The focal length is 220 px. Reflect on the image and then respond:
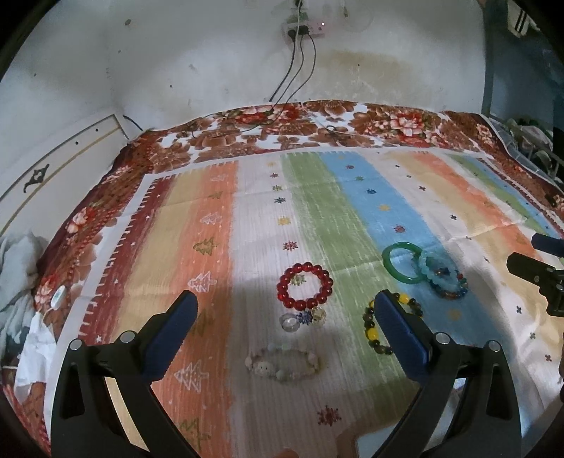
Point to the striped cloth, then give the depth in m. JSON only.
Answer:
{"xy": [317, 197], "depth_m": 0.418}

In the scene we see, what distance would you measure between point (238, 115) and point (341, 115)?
442mm

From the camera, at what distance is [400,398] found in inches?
5.80

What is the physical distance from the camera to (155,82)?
71.8 cm

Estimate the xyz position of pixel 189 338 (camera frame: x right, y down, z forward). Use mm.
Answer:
(-113, 124, 215)

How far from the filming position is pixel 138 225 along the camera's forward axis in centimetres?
39.3

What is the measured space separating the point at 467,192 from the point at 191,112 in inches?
44.67

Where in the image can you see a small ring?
(290, 322)

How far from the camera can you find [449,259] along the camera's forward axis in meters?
0.27

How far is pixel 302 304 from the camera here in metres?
0.25

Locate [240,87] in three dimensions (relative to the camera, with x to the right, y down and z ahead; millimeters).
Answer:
(-203, -657, 808)

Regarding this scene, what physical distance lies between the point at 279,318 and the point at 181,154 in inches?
26.45

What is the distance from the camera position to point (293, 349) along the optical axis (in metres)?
0.21

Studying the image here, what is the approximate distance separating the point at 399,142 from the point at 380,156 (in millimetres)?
213

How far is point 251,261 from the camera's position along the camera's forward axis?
307 mm

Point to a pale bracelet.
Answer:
(284,363)

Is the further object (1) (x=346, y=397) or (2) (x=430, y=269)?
(2) (x=430, y=269)

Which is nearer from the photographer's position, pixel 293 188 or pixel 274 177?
pixel 293 188

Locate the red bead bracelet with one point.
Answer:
(305, 285)

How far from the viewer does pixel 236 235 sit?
34.8 cm

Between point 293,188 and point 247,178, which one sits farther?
point 247,178
